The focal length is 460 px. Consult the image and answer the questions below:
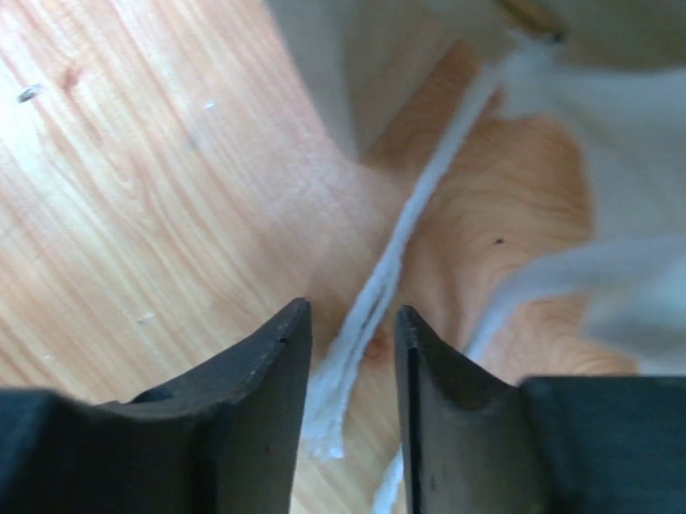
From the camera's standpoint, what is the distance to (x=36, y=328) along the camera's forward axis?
0.523 feet

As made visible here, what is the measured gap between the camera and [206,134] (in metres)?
0.15

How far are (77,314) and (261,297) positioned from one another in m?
0.06

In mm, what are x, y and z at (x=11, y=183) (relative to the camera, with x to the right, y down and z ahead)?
(-109, -24, 157)

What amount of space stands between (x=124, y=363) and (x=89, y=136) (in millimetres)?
76

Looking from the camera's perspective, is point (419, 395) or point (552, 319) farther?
point (552, 319)

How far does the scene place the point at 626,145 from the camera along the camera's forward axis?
144 mm

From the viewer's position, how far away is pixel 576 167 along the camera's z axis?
145mm

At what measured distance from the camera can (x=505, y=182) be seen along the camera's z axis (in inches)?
5.79

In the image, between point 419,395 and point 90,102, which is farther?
point 90,102

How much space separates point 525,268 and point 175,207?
117 millimetres

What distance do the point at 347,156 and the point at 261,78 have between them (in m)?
0.04

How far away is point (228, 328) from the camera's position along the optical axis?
0.15 metres

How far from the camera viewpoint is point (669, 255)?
0.14 m

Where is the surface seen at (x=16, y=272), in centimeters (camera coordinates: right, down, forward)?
(-10.9, 0.5, 15.9)

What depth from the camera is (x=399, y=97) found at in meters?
0.14
